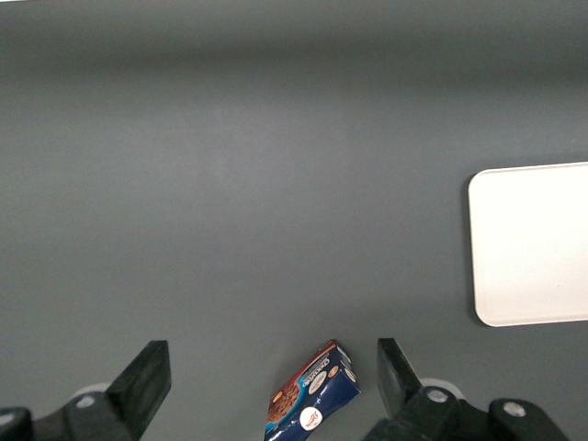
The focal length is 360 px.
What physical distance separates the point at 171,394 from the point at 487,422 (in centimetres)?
22.5

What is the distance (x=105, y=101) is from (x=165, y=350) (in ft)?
0.528

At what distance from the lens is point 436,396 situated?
0.334 feet

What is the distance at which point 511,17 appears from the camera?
0.210 m

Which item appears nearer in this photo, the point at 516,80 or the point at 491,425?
the point at 491,425

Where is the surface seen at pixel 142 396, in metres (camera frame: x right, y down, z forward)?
(-0.054, 0.060, 0.124)

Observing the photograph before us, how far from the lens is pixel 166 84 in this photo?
0.710 feet

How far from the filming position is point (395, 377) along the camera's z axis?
118 millimetres

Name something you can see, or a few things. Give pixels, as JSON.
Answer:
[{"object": "cookie box", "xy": [312, 401]}]

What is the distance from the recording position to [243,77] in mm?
215

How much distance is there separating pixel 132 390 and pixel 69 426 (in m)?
0.026

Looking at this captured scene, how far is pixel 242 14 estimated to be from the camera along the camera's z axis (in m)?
0.210

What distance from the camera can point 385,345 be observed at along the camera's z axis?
0.455ft

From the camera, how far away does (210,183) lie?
22.8cm

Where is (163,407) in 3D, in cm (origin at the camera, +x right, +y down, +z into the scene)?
(-9.6, 13.2, 25.7)

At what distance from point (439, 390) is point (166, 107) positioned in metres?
0.207
